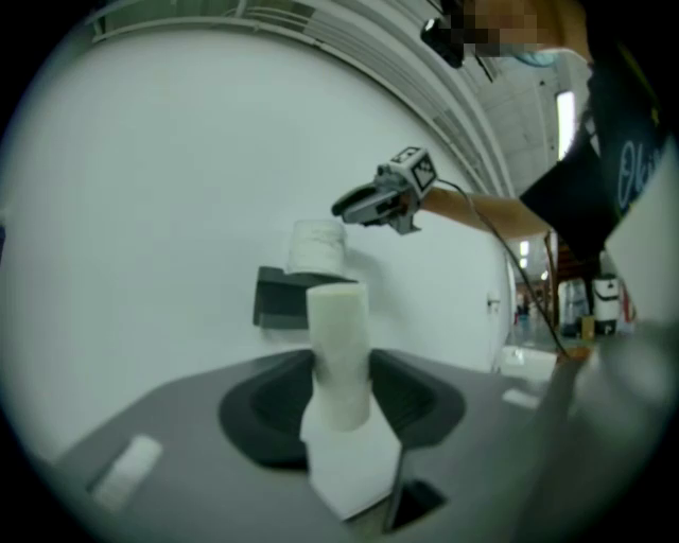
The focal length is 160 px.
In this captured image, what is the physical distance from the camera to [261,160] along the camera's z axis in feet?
1.02

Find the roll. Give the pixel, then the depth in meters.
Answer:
[315,246], 0.243 meters

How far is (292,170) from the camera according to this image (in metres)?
0.35

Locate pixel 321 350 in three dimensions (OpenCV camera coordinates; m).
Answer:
(-0.012, 0.048, 0.091)

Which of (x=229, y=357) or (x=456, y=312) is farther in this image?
(x=456, y=312)

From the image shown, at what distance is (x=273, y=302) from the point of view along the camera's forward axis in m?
0.28

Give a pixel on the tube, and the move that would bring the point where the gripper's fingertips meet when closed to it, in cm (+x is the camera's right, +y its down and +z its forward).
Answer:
[340, 351], offset (-0.9, -0.6, -2.2)

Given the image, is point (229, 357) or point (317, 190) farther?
point (317, 190)

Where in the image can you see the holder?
(279,300)

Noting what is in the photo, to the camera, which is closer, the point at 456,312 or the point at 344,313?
the point at 344,313

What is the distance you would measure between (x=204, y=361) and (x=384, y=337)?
420mm

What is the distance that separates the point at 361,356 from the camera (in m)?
0.09

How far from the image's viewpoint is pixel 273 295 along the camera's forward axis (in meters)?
0.28

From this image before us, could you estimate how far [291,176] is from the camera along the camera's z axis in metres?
0.34

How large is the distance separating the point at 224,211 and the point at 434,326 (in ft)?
2.45

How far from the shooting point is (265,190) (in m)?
0.31

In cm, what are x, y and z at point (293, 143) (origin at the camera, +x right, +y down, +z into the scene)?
(-13.1, -34.8, 36.0)

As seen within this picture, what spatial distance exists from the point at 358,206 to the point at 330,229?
0.06m

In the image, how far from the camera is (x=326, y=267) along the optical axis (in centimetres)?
24.0

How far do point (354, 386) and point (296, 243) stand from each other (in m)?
0.21
